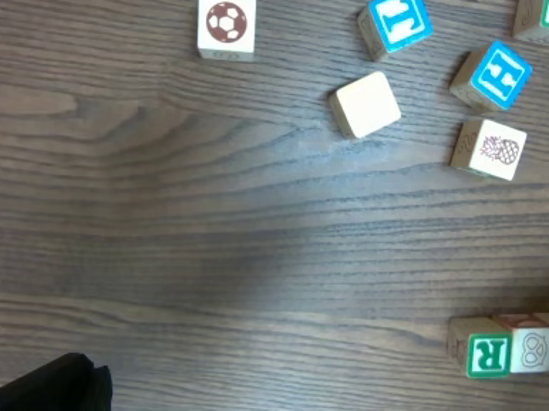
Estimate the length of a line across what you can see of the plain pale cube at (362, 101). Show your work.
Actual size ≈ 3.0 cm
Opposite edges: (354, 83), (376, 131)
Apparent size = √((376 - 354)² + (131 - 83)²) = 53 px
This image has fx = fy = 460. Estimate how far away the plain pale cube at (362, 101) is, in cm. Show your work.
Distance = focal length × actual size / apparent size = 460 × 3.0 / 53 = 26.0 cm
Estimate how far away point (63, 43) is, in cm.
26.6
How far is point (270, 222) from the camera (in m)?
0.297
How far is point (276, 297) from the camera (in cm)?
30.3
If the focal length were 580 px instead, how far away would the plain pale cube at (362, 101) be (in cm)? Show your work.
Distance = focal length × actual size / apparent size = 580 × 3.0 / 53 = 32.8 cm
